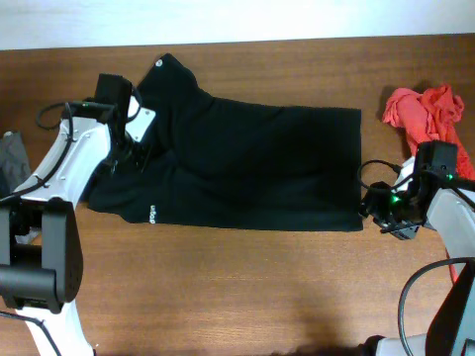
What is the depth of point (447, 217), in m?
0.585
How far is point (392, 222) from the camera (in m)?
0.788
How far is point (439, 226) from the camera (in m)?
0.601
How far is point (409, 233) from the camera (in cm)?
80.2
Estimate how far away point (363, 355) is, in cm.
70.3
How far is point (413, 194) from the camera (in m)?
0.668
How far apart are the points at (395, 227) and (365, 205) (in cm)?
6.4
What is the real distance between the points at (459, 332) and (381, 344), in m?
0.251
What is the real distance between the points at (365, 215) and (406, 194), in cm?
8.5
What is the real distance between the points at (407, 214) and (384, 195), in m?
0.075
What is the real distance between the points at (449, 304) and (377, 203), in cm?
34.1
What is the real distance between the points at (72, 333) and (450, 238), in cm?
50.8
